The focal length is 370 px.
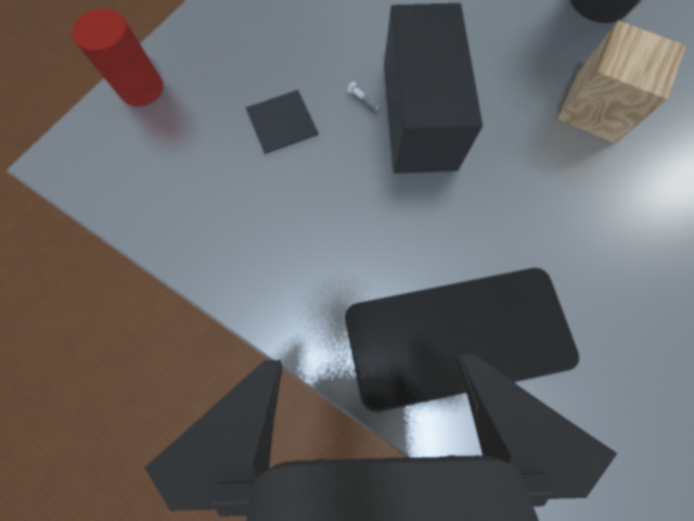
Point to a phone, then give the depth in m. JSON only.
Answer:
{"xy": [451, 322], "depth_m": 0.265}

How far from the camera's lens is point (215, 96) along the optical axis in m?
0.332

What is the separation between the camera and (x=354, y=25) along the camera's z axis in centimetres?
35.6

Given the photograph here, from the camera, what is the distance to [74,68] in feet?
4.146

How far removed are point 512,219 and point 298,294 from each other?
180 millimetres

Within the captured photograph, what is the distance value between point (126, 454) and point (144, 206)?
894 mm

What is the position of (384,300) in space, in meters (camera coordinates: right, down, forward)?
(0.027, 0.029, 0.269)

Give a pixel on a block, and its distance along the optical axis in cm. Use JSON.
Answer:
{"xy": [621, 81], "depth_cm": 27.1}

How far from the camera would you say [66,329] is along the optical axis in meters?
1.006

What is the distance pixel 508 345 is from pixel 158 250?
27.0 centimetres

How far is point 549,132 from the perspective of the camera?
0.321 metres

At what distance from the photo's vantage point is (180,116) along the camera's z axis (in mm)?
325

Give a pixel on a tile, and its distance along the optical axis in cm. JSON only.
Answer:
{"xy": [281, 122], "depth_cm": 32.1}

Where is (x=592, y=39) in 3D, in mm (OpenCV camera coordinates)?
(233, -209, 351)

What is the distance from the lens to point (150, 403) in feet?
3.121

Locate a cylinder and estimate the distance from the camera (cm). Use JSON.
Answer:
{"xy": [117, 55], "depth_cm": 28.0}

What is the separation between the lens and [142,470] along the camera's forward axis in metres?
0.906

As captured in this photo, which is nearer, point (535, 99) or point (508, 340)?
point (508, 340)

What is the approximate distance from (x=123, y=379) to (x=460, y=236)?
3.313 ft

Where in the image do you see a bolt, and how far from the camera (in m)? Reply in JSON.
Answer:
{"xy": [362, 96], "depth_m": 0.323}

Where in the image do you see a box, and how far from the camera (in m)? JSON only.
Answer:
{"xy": [429, 88], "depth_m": 0.261}

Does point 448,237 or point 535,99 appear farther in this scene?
point 535,99

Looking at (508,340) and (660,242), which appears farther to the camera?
(660,242)
